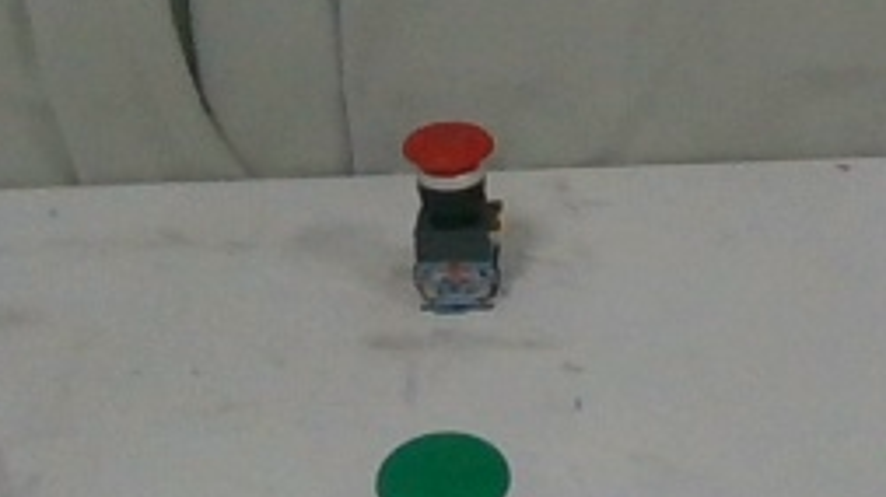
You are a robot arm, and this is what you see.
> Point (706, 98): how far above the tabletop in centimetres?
4.1cm
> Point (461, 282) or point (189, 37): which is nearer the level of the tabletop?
Point (461, 282)
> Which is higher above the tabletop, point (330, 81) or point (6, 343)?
Point (330, 81)
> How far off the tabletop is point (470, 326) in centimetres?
0.0cm
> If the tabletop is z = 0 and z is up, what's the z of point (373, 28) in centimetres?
9.0cm
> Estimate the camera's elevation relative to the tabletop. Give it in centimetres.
34.0cm
